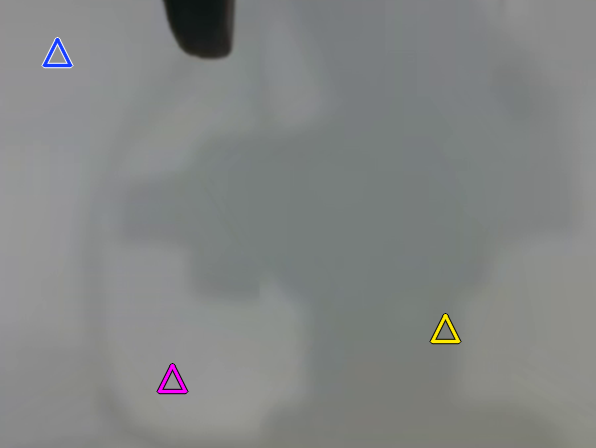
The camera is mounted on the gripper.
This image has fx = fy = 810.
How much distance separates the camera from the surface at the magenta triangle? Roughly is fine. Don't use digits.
Twenty-nine centimetres.
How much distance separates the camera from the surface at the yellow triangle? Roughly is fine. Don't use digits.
Twenty-nine centimetres.
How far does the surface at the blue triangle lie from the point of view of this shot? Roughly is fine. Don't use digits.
Thirty-two centimetres.
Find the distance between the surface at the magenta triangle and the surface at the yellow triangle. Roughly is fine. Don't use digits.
Ten centimetres.
